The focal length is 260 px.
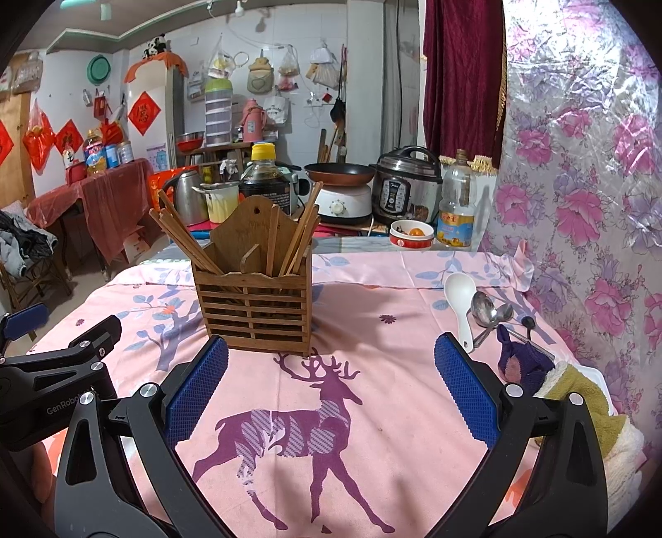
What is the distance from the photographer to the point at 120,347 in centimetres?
27.9

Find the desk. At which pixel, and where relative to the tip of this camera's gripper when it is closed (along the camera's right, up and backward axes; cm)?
[372,435], offset (4.0, -13.1, -7.8)

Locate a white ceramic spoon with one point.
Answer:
(460, 300)

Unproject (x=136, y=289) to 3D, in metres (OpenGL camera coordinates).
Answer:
(-0.442, -0.057, -0.452)

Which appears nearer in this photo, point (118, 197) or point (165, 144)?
point (118, 197)

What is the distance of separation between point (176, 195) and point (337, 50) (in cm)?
195.8

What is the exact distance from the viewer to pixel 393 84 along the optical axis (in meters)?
1.76

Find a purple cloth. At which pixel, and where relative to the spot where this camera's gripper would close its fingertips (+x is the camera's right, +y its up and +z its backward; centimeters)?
[519,358], offset (22.1, -7.5, -9.5)

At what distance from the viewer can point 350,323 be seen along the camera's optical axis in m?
0.38

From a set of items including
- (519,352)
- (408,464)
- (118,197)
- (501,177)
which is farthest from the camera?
(118,197)

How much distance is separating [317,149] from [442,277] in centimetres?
205.5

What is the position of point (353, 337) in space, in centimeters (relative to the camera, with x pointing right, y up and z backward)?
(3.1, -10.3, -34.5)

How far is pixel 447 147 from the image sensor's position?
0.83m

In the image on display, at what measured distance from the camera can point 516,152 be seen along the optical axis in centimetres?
44.6

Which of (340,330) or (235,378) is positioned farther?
(340,330)

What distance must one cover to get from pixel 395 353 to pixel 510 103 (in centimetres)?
62.0

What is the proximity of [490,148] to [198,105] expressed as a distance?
8.263 ft

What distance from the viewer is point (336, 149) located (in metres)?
2.13

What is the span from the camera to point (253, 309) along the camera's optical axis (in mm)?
297

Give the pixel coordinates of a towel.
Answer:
[598, 409]

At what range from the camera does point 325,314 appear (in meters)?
0.40
